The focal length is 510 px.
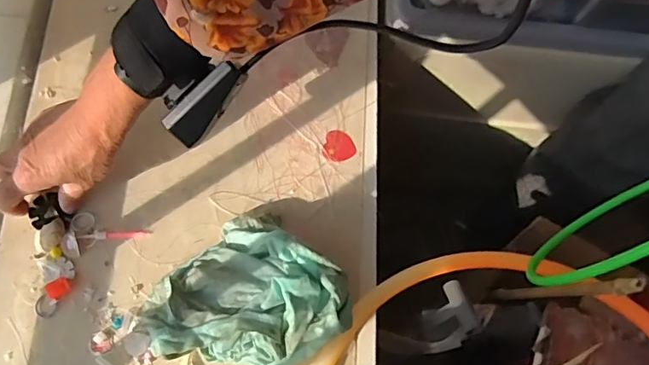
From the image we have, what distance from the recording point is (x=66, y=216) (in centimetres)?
44.2

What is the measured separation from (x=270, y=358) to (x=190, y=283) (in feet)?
0.292

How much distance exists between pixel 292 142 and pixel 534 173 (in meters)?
0.396

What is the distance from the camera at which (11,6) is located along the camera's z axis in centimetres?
50.5

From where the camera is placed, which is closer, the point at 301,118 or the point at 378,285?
the point at 378,285

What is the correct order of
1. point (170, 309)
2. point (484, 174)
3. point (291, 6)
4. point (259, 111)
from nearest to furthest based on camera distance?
1. point (291, 6)
2. point (170, 309)
3. point (259, 111)
4. point (484, 174)

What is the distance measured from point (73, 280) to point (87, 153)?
0.127m

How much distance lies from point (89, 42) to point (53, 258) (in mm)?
233

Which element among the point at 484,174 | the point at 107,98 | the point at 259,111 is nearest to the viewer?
the point at 107,98

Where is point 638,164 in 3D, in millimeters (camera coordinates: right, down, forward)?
(317, -17, 608)

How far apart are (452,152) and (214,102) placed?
70.6cm

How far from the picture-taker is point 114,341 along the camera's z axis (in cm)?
41.6

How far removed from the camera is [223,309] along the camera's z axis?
1.326ft

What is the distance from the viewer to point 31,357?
397 mm

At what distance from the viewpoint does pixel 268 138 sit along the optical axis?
0.515 m

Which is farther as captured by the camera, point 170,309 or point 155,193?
point 155,193

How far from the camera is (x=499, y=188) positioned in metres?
0.977

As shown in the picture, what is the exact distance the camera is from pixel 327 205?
1.655 ft

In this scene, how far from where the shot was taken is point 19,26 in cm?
49.9

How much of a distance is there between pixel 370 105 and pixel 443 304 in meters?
0.213

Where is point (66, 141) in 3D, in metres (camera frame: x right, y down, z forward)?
(-0.202, -0.033, 0.375)

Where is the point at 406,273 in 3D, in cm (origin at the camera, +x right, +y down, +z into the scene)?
(7.1, 8.3, 48.7)
